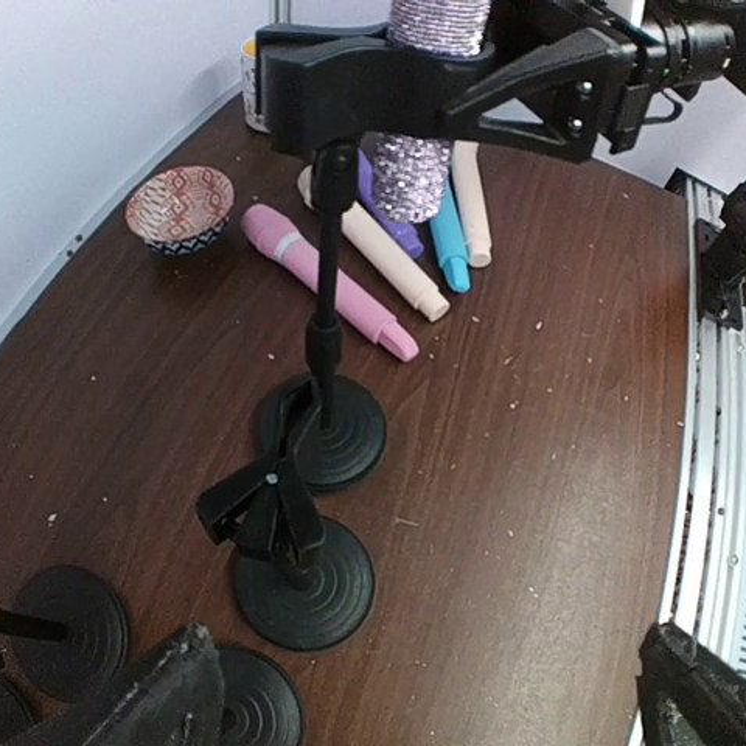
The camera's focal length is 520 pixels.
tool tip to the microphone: 8.0 inches
